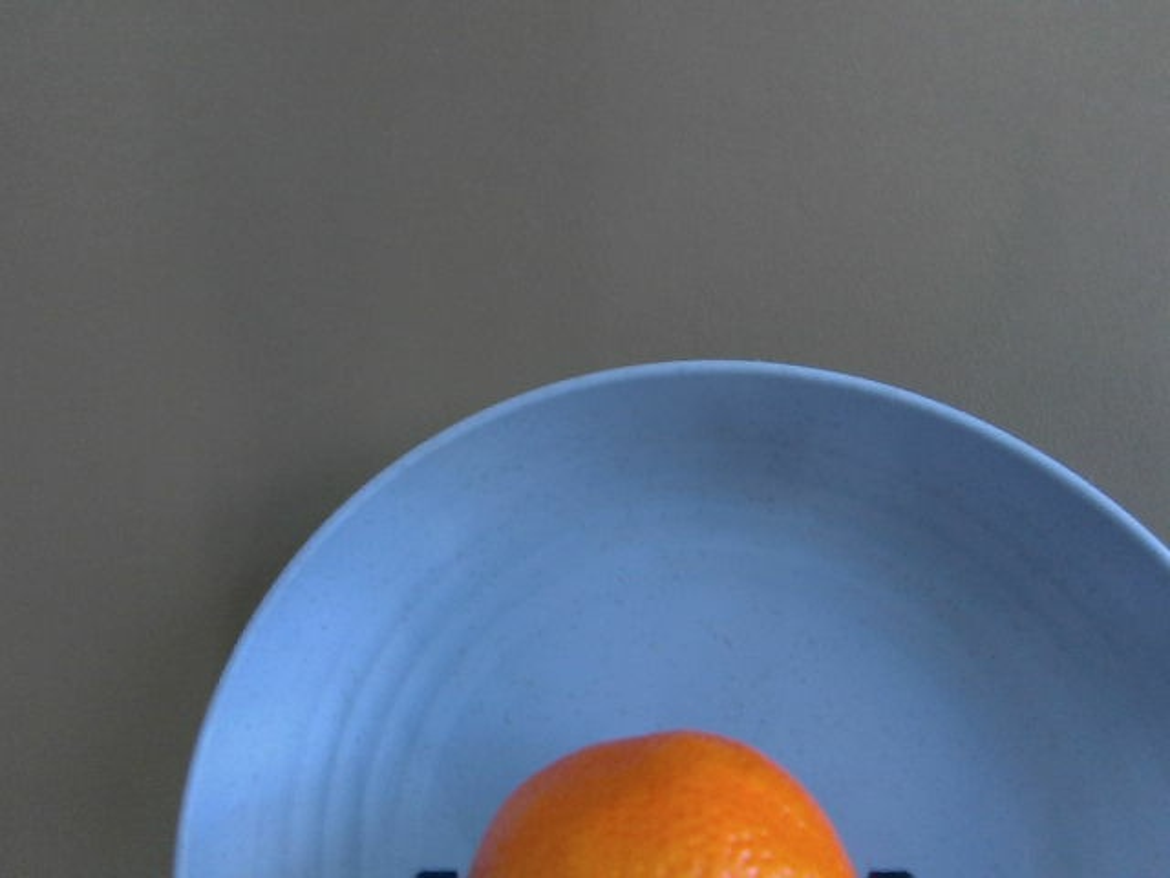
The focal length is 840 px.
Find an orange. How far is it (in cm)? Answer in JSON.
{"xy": [660, 805], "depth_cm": 13.5}
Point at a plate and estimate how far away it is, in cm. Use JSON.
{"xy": [730, 549], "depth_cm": 18.8}
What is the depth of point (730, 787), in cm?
14.0
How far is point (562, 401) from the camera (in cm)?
17.0
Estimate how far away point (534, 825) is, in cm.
14.1
